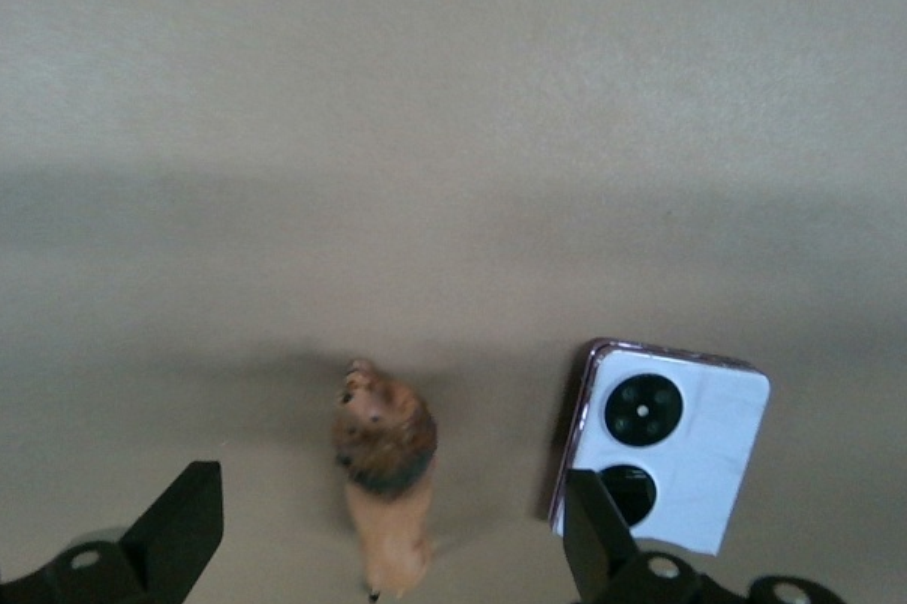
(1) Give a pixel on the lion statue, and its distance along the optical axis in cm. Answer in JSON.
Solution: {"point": [386, 474], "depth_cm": 18.4}
